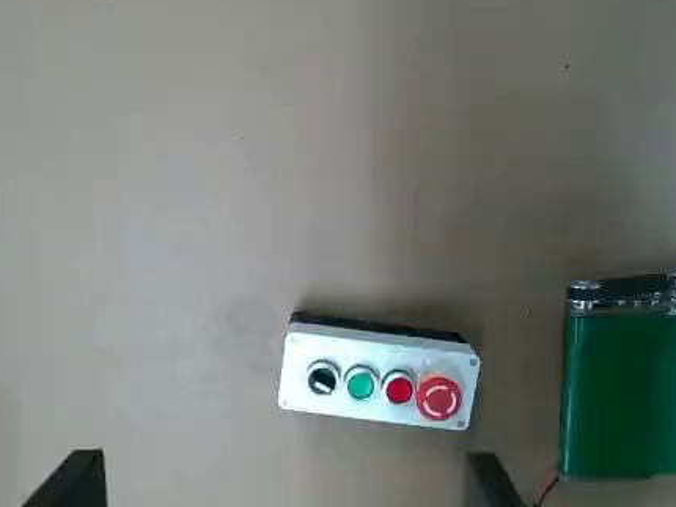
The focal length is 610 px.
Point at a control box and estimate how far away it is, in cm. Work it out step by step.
Location: (379, 372)
Edges: (281, 358), (477, 384)
Span in the image = √((477 - 281)² + (384 - 358)²) = 198 px
Physical span ≈ 17.2 cm
Depth = focal length · physical span / span in the image = 610 · 17.2 / 198 = 53.0 cm
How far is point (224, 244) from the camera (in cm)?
57.6
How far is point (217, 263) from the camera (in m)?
0.579
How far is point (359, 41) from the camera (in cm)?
54.2
